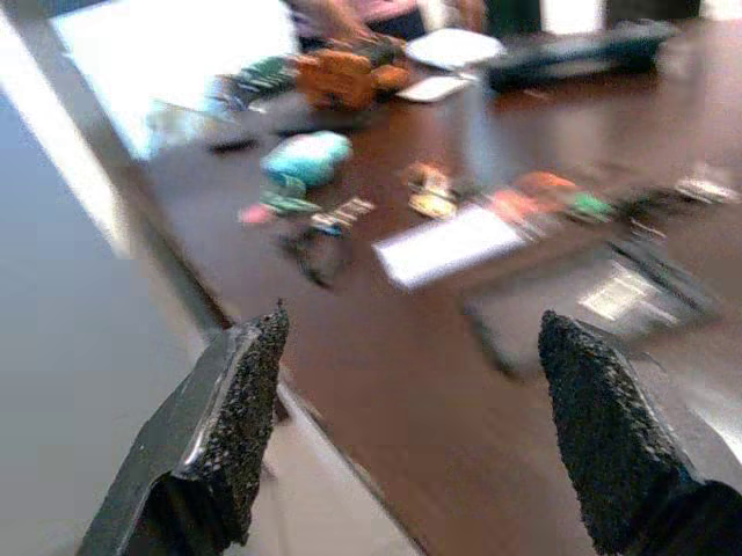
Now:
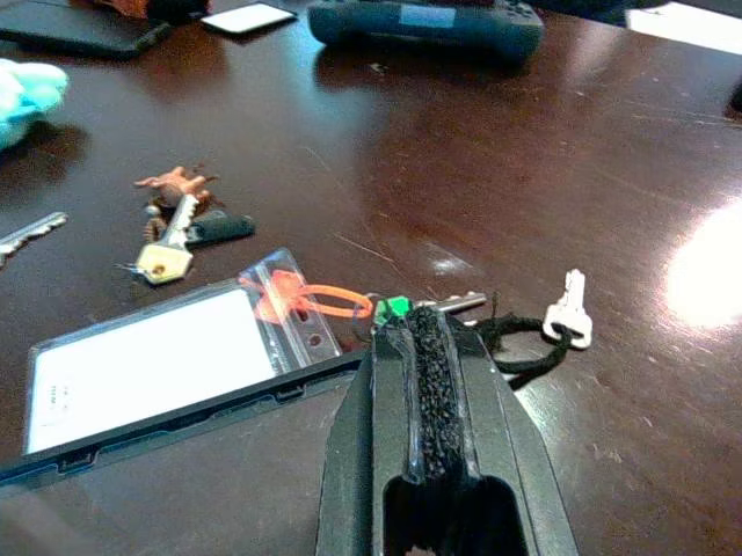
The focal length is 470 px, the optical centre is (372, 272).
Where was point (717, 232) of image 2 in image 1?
out of view
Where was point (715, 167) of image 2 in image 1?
out of view
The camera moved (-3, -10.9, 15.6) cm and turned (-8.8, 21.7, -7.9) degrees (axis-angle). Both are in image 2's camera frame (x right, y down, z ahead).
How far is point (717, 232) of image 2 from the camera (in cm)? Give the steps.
Same point in image 1: out of view, so can't triangulate
Depth by eye ≈ 25.6 cm
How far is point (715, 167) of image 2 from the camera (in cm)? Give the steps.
Same point in image 1: out of view, so can't triangulate
Depth by eye ≈ 31.2 cm
